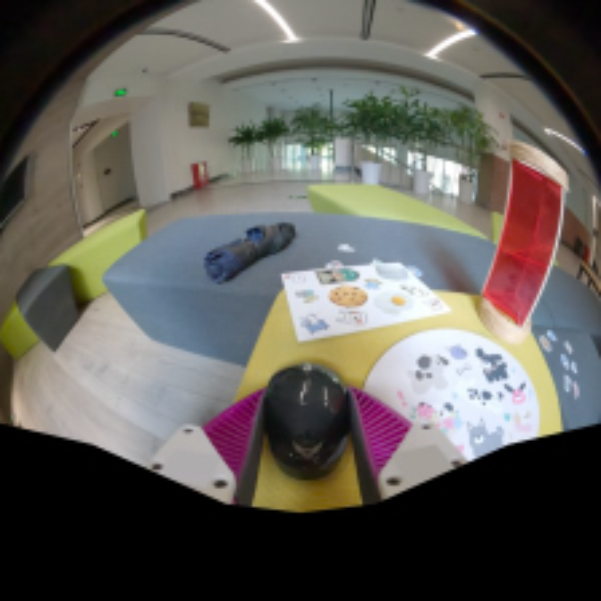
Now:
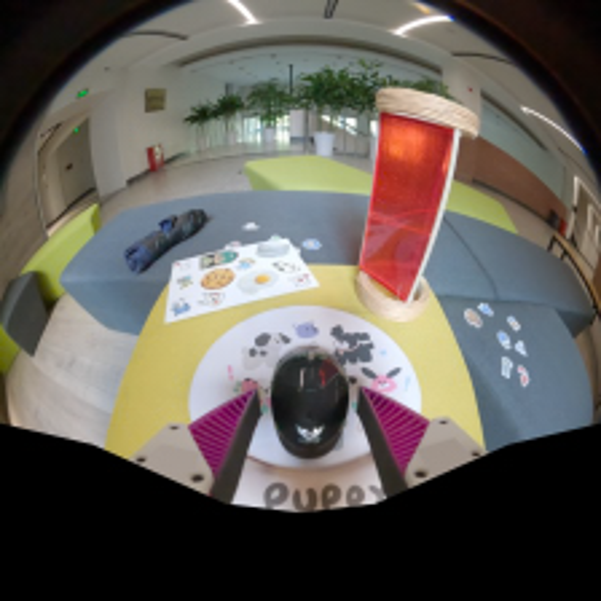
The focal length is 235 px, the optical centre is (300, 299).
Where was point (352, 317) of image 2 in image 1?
[487, 341]
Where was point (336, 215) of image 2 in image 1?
[423, 245]
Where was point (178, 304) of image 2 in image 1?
[310, 320]
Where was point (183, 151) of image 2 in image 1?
[228, 172]
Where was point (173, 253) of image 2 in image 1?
[262, 266]
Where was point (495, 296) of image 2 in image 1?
[553, 324]
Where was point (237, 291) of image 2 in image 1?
[378, 311]
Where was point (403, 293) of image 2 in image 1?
[521, 319]
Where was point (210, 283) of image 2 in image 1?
[342, 299]
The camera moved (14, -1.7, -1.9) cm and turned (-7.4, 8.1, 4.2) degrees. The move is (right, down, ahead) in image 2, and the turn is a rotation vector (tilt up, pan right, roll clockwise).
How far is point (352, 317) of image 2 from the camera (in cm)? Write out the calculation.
Same point in image 1: (487, 341)
Lens distortion: too large to triangulate
Depth ≈ 27.3 cm
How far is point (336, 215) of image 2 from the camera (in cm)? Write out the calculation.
Same point in image 1: (423, 245)
Lens distortion: too large to triangulate
Depth ≈ 58.5 cm
